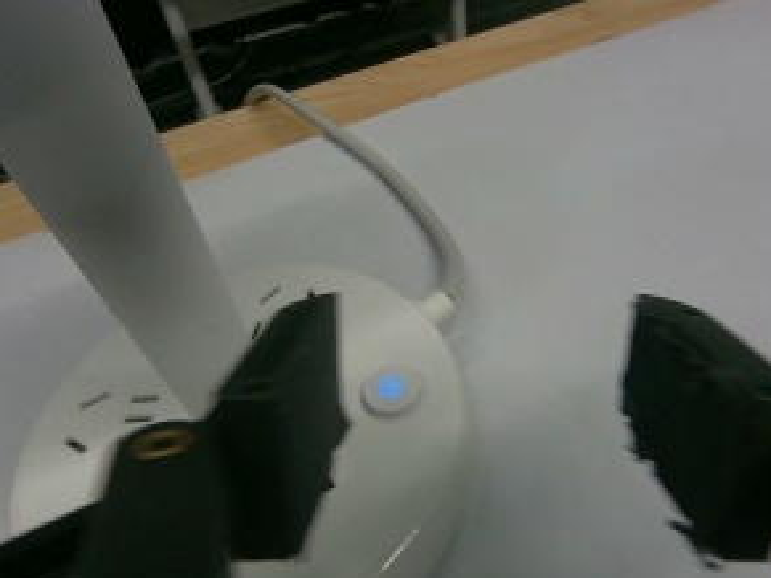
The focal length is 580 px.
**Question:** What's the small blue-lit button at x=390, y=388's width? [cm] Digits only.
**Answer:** 1.5

